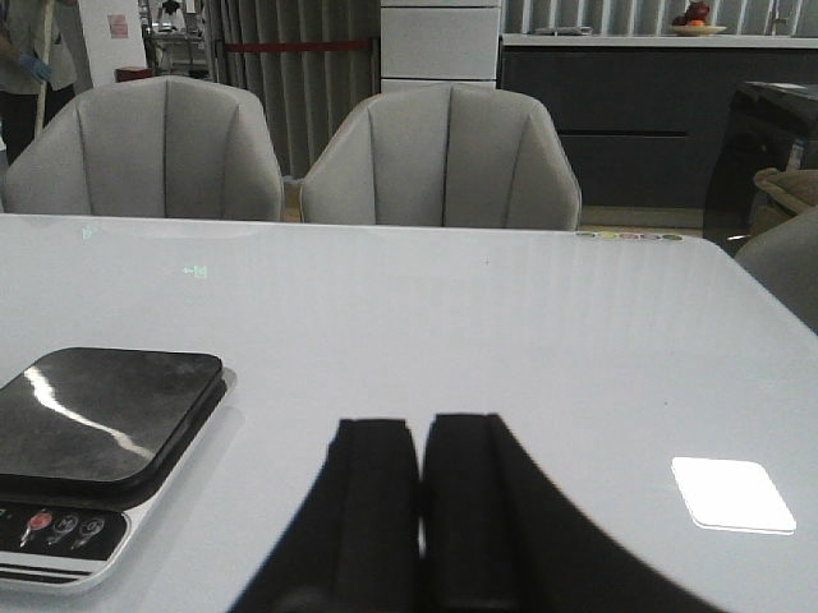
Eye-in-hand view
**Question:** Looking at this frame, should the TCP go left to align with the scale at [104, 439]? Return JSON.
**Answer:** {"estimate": true}

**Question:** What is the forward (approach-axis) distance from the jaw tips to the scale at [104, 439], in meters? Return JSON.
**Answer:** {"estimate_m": 0.219}

